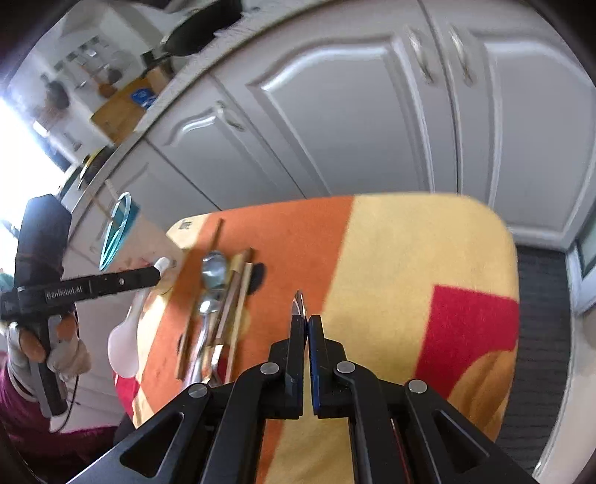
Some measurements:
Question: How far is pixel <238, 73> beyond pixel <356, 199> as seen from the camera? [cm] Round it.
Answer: Roughly 12 cm.

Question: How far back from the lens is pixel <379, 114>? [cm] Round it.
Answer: Roughly 36 cm.

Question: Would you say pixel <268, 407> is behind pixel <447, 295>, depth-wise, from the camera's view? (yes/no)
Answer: No.

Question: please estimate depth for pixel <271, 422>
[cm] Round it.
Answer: Roughly 16 cm.

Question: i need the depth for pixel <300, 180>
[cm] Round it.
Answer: Roughly 63 cm.

